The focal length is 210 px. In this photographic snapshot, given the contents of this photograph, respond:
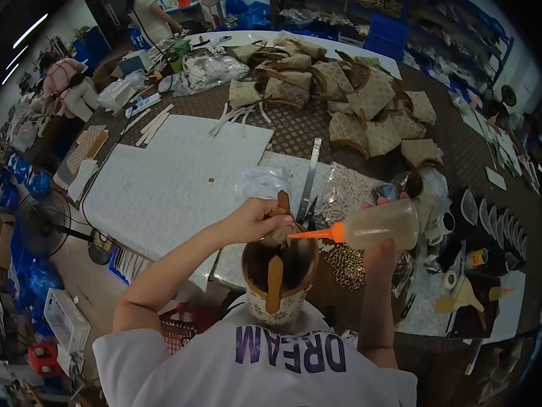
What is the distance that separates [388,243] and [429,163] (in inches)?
32.87

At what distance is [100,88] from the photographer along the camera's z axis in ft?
5.44

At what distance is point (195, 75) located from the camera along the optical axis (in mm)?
1042

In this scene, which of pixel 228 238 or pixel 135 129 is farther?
pixel 135 129

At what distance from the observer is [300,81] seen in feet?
2.72

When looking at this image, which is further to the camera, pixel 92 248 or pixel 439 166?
pixel 92 248

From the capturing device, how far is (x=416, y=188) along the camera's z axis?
684 mm

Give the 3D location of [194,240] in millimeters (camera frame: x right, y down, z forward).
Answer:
(-124, 60, 320)

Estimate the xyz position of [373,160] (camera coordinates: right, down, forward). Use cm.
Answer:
(45.0, -18.6, 81.9)

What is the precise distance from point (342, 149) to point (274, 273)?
73.8cm

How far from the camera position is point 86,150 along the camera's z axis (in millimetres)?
948

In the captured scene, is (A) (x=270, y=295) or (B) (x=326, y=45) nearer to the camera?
(A) (x=270, y=295)

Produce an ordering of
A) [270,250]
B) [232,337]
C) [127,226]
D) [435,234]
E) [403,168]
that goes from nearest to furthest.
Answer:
[232,337] < [270,250] < [435,234] < [127,226] < [403,168]

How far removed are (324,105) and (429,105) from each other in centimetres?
63.2

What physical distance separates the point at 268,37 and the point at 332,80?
842 millimetres

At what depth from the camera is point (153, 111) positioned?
1.01 m

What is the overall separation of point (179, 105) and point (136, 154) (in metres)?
0.37

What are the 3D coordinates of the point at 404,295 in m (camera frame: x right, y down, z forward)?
(0.515, 0.336, 0.613)

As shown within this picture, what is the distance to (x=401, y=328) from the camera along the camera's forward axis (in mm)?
562

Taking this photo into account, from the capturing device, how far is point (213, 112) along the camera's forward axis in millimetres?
939

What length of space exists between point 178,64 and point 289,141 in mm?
1013

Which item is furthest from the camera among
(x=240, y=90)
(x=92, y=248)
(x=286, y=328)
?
(x=92, y=248)

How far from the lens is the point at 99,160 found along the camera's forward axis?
35.61 inches
